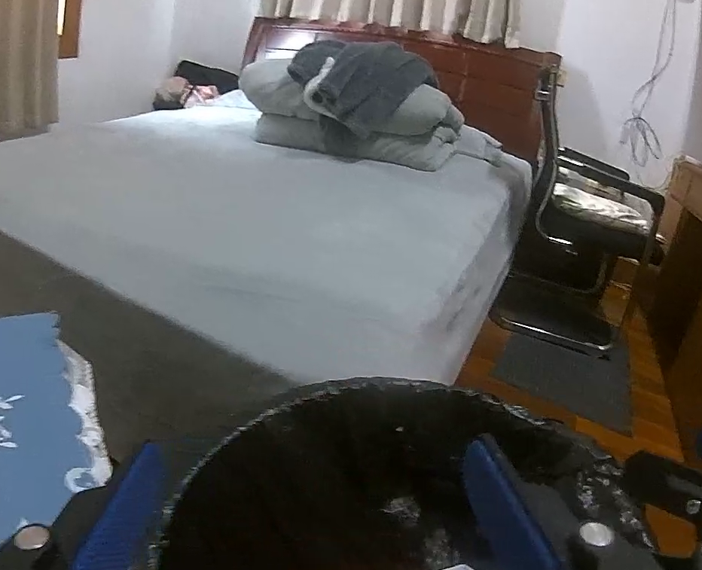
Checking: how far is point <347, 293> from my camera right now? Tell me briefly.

Looks like 606 millimeters.

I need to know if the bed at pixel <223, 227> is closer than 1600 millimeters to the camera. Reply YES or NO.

YES

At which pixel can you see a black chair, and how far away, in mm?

<584, 227>, 1378 millimeters

